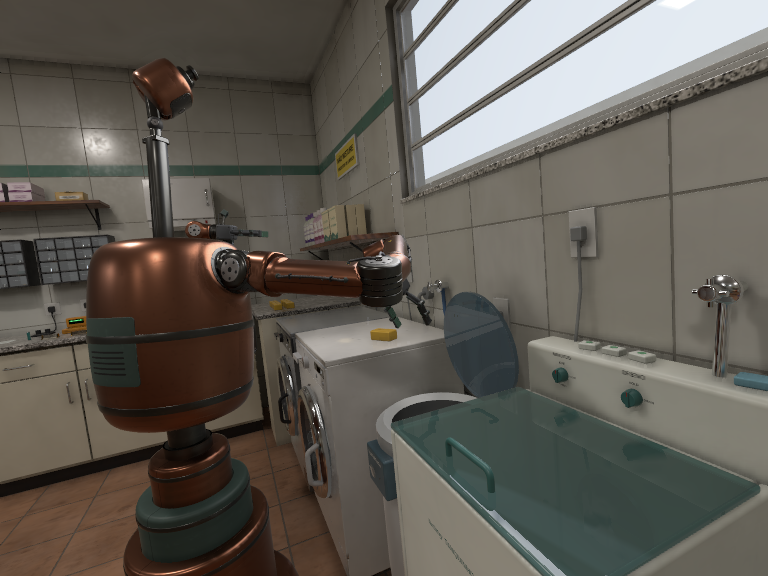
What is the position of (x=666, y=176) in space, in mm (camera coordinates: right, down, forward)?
(570, -225, 751)

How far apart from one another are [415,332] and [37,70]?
305.8 centimetres

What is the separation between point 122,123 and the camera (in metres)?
2.663

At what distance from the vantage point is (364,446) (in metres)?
1.343

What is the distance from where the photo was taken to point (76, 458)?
2231mm

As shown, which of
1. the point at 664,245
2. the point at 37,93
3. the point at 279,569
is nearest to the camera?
the point at 664,245

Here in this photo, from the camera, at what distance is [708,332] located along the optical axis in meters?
0.718

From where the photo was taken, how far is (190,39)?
2.396 m

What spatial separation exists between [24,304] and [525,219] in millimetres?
3176

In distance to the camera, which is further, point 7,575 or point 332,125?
point 332,125

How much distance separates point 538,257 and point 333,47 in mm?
2220

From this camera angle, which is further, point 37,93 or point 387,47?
point 37,93

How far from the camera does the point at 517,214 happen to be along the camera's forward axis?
1.141 metres

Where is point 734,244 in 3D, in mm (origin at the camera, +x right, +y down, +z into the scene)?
(626, -78, 665)

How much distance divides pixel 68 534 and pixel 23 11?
272.5 cm

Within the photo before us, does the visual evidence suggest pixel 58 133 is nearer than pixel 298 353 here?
No

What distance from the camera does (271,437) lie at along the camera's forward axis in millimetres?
2589

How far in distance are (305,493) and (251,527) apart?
0.967 m

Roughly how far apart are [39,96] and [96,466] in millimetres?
2448

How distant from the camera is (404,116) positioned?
1.799m

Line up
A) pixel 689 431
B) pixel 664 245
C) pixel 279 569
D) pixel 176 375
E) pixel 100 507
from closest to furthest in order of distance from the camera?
pixel 689 431 → pixel 664 245 → pixel 176 375 → pixel 279 569 → pixel 100 507

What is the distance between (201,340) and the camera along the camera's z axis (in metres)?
0.911

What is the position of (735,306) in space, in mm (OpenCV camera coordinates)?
(637, 34, 674)
